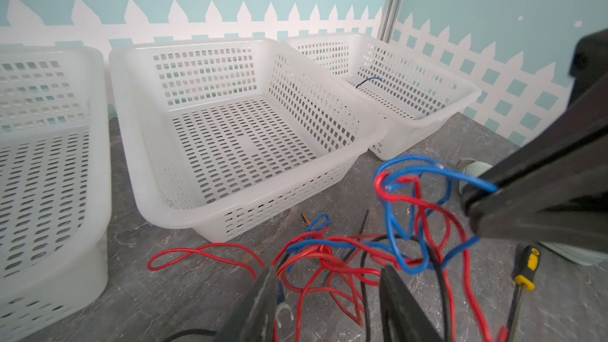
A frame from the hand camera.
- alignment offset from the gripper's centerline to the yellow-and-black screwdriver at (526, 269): Right: 24.4 centimetres, down: 15.7 centimetres.
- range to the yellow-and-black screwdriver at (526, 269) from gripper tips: 31.4 centimetres.
